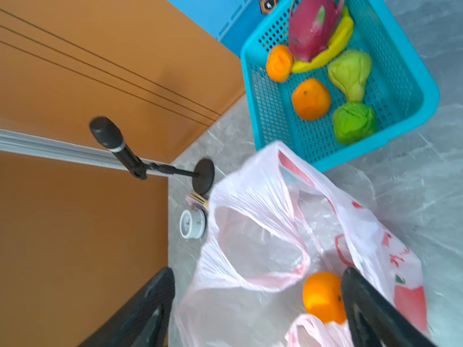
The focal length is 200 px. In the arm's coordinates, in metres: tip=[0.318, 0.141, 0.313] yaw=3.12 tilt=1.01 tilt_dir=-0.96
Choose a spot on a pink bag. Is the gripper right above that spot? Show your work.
Pink bag: at (288, 227)
Going straight down, the gripper lands at: (389, 240)
Error right in the picture ≈ -0.072 m
Error up in the picture ≈ 0.020 m
Picture right, in the arm's axes = (cos(yaw), sin(yaw)) = (cos(3.12), sin(3.12)) = (-1.000, 0.022)
Picture up, in the arm's axes = (-sin(yaw), cos(yaw)) = (-0.022, -1.000)
Move = error right × picture right + error up × picture up = -0.072 × (-1.000, 0.022) + 0.020 × (-0.022, -1.000) = (0.072, -0.022) m
New position = tip + move = (0.318, 0.141) + (0.072, -0.022) = (0.390, 0.119) m
Distance to move = √(0.072² + (-0.022)²) = 0.075 m
Lined up (within 0.02 m)? 0.075 ≥ 0.02, so no
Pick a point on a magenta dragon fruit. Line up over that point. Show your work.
Magenta dragon fruit: at (314, 20)
Going straight down, the gripper lands at: (389, 240)
Error right in the picture ≈ -0.034 m
Error up in the picture ≈ 0.341 m
Picture right, in the arm's axes = (cos(yaw), sin(yaw)) = (cos(3.12), sin(3.12)) = (-1.000, 0.022)
Picture up, in the arm's axes = (-sin(yaw), cos(yaw)) = (-0.022, -1.000)
Move = error right × picture right + error up × picture up = -0.034 × (-1.000, 0.022) + 0.341 × (-0.022, -1.000) = (0.026, -0.342) m
New position = tip + move = (0.318, 0.141) + (0.026, -0.342) = (0.344, -0.201) m
Distance to move = √(0.026² + (-0.342)²) = 0.343 m
Lined up before moving (within 0.02 m)? 0.343 ≥ 0.02, so no
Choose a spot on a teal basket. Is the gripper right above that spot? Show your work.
Teal basket: at (401, 89)
Going straight down, the gripper lands at: (389, 240)
Error right in the picture ≈ 0.057 m
Error up in the picture ≈ 0.198 m
Picture right, in the arm's axes = (cos(yaw), sin(yaw)) = (cos(3.12), sin(3.12)) = (-1.000, 0.022)
Picture up, in the arm's axes = (-sin(yaw), cos(yaw)) = (-0.022, -1.000)
Move = error right × picture right + error up × picture up = 0.057 × (-1.000, 0.022) + 0.198 × (-0.022, -1.000) = (-0.061, -0.197) m
New position = tip + move = (0.318, 0.141) + (-0.061, -0.197) = (0.257, -0.056) m
Distance to move = √((-0.061)² + (-0.197)²) = 0.206 m
Lined up (within 0.02 m)? 0.206 ≥ 0.02, so no
